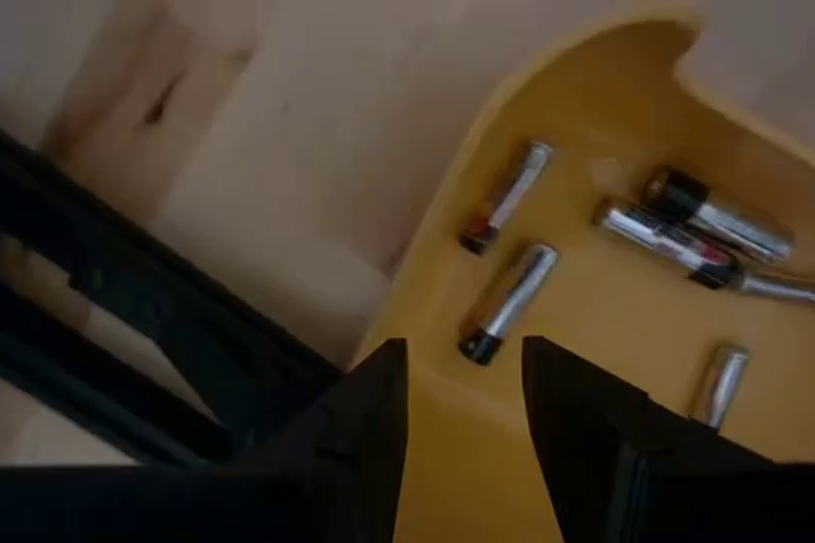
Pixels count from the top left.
(1) Give the vertical distance between the gripper's pointing direction and the yellow tray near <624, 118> in the hand-mounted camera view.
Solution: Up: 5.0 centimeters.
(2) Give the vertical distance between the gripper's pointing direction and the silver battery near <728, 364> in the hand-mounted camera view.
Solution: Down: 3.8 centimeters.
(3) What left-right shift would put the TCP in line with the silver-and-black battery near <516, 288>?
Solution: Right: 2.7 centimeters.
(4) Sideways adjustment for the yellow tray?
Solution: Right: 5.6 centimeters.
(5) Work out how far left or right the silver battery near <728, 364> is from the claw.
Solution: Right: 10.7 centimeters.
